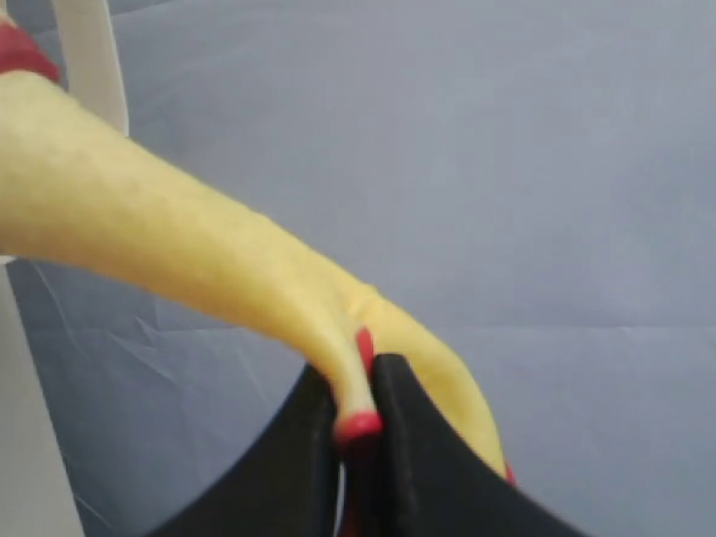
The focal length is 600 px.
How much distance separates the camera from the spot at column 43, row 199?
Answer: 0.127 m
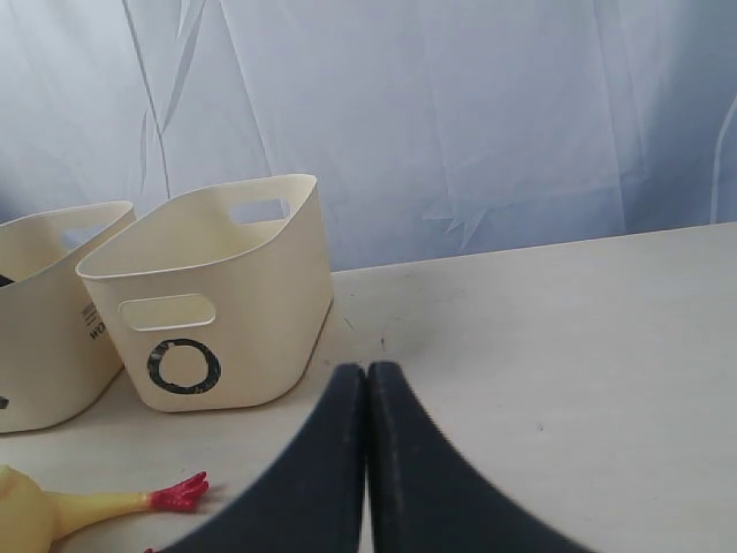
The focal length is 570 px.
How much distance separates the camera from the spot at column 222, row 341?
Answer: 0.460 m
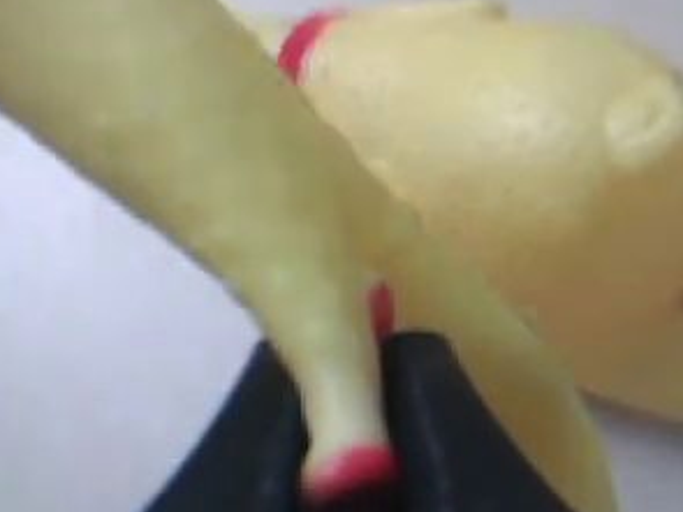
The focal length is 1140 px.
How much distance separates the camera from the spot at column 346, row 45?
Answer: 0.325 m
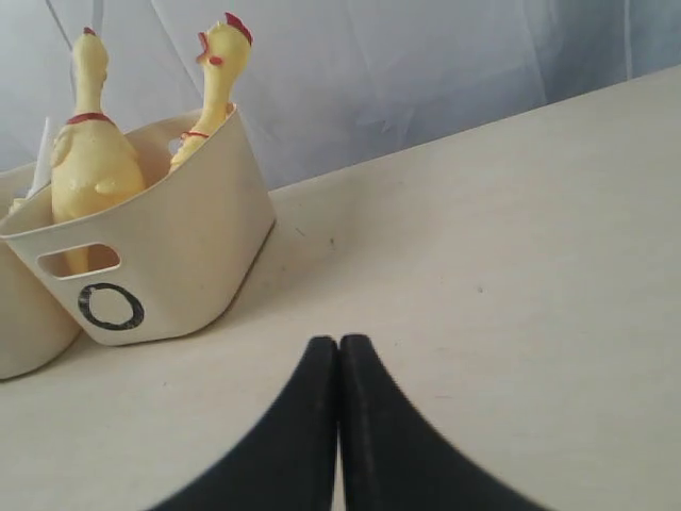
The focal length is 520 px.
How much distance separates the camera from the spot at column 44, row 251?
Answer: 0.445 m
